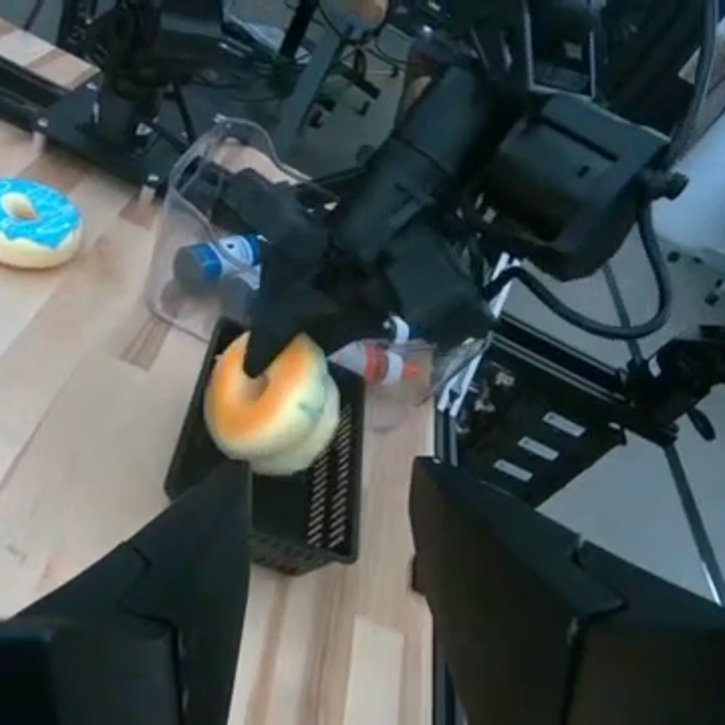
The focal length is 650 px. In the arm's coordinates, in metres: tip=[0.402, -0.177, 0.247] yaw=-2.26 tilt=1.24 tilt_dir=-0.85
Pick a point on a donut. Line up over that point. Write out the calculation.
Donut: pixel (23, 220)
Spot straight below the gripper: below the image
Offset right in the image ~ -0.120 m
Offset up in the image ~ 0.356 m
Image right, in the arm's axes = (cos(yaw), sin(yaw)) = (cos(-2.26), sin(-2.26)) = (-0.636, -0.772)
Image up, in the arm's axes = (-sin(yaw), cos(yaw)) = (0.772, -0.636)
Move = offset right * image right + offset up * image up = -0.120 * (-0.636, -0.772) + 0.356 * (0.772, -0.636) = (0.351, -0.134) m
Goal = tip + move = (0.402, -0.177) + (0.351, -0.134) = (0.753, -0.311) m
Distance to move = sqrt(0.351**2 + (-0.134)**2) = 0.376 m
Lined up already (within 0.02 m)? 0.376 >= 0.02, so no
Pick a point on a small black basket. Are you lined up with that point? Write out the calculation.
Small black basket: pixel (301, 500)
Spot straight below the gripper: below the image
Offset right in the image ~ 0.110 m
Offset up in the image ~ 0.194 m
Image right, in the arm's axes = (cos(yaw), sin(yaw)) = (cos(-2.26), sin(-2.26)) = (-0.636, -0.772)
Image up, in the arm's axes = (-sin(yaw), cos(yaw)) = (0.772, -0.636)
Move = offset right * image right + offset up * image up = 0.110 * (-0.636, -0.772) + 0.194 * (0.772, -0.636) = (0.080, -0.208) m
Goal = tip + move = (0.402, -0.177) + (0.080, -0.208) = (0.482, -0.385) m
Distance to move = sqrt(0.080**2 + (-0.208)**2) = 0.223 m
Lined up (within 0.02 m)? 0.223 >= 0.02, so no
